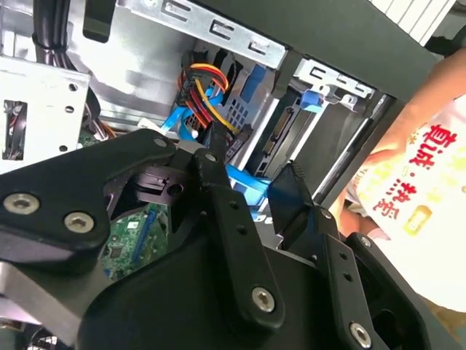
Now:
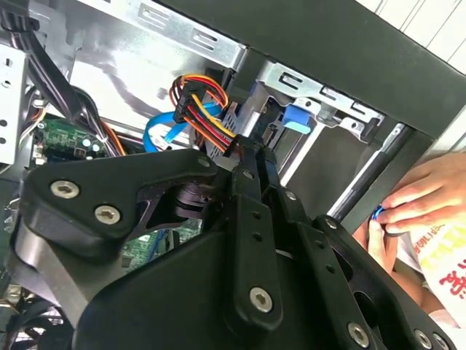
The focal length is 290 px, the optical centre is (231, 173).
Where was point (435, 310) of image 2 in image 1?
[372, 229]
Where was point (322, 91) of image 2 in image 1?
[338, 78]
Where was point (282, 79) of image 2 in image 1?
[311, 73]
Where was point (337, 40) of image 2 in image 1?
[355, 36]
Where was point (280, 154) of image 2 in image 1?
[294, 131]
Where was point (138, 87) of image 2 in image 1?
[113, 75]
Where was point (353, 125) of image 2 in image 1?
[349, 100]
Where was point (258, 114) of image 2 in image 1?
[277, 100]
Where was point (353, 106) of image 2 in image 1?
[357, 86]
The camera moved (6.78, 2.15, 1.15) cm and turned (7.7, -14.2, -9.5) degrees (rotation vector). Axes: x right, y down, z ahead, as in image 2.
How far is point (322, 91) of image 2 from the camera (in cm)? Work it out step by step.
In image 1: (338, 78)
Lens distortion: small
With the camera's turn undone = (338, 78) rotated by (-7.7, 14.2, 9.5) degrees = (438, 136)
Disparity in x = 438 - 322 = 116 px
Pixels from centre = 438 - 231 = 207 px
Depth = (focal length * move right - pixels from centre * move ahead) / disparity = (290 * 6.78 - 207 * 1.15) / 116 = (1966.2 - 238.05) / 116 = 1728.15 / 116 = 14.9 cm
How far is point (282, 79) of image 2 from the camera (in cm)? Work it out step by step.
In image 1: (311, 73)
Lens distortion: small
With the camera's turn undone = (311, 73) rotated by (-7.7, 14.2, 9.5) degrees = (405, 128)
Disparity in x = 405 - 282 = 123 px
Pixels from centre = 405 - 231 = 174 px
Depth = (focal length * move right - pixels from centre * move ahead) / disparity = (290 * 6.78 - 174 * 1.15) / 123 = (1966.2 - 200.1) / 123 = 1766.1 / 123 = 14.4 cm
